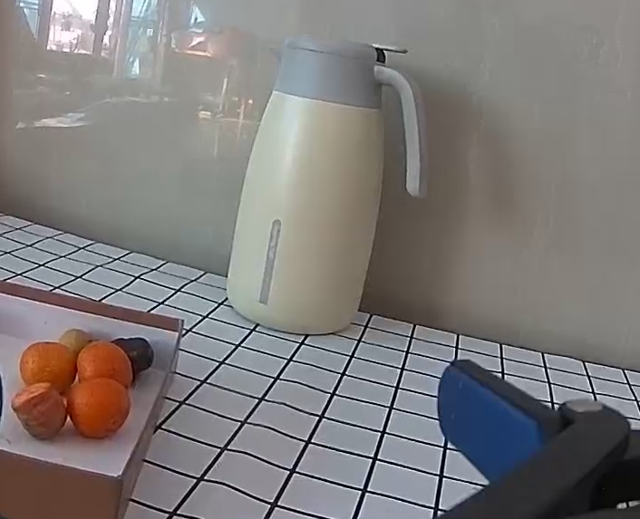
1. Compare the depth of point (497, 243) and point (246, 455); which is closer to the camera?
Point (246, 455)
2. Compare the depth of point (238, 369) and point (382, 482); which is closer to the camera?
Point (382, 482)
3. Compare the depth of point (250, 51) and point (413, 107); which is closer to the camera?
Point (413, 107)
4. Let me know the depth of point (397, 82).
~59 cm
